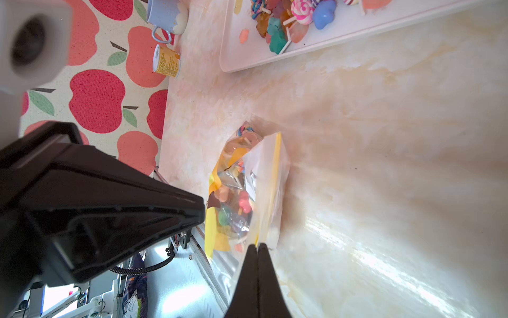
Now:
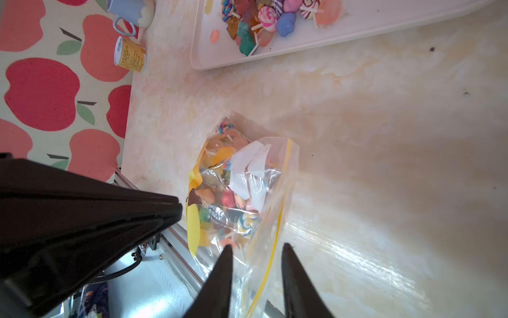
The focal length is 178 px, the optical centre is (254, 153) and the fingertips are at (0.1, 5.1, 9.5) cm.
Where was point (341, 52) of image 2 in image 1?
[397, 41]
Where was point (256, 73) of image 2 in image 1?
[288, 73]
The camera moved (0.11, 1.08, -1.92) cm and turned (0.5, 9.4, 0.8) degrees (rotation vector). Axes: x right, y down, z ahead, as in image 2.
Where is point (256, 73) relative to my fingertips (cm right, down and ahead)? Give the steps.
In image 1: (288, 73)
Lens distortion: small
With the camera's turn undone = (288, 73) rotated by (-0.5, -9.4, -0.8) degrees = (257, 76)
Shift in y = 76 - 73 = 3 px, too small to triangulate
Estimated depth ≈ 24.6 cm
Right of the camera ≈ 0.2 cm
Down from the camera ≈ -10.3 cm
Offset = (right, down, depth) - fingertips = (0.2, -10.3, 24.6) - (0.1, 5.1, 9.5) = (0.1, -15.4, 15.1) cm
Would closing now pinch that exact spot? no
